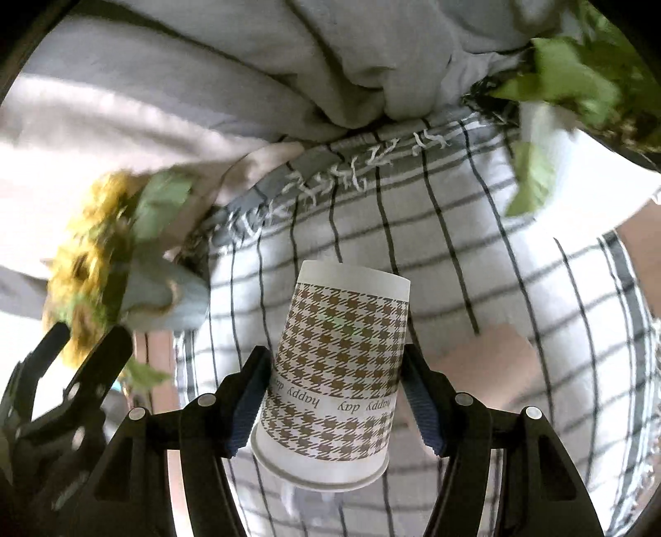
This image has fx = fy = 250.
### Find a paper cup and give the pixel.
(337, 376)

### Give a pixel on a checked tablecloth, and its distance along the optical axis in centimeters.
(475, 256), 22 cm

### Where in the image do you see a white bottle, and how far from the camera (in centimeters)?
I don't see a white bottle.

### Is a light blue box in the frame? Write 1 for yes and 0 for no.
0

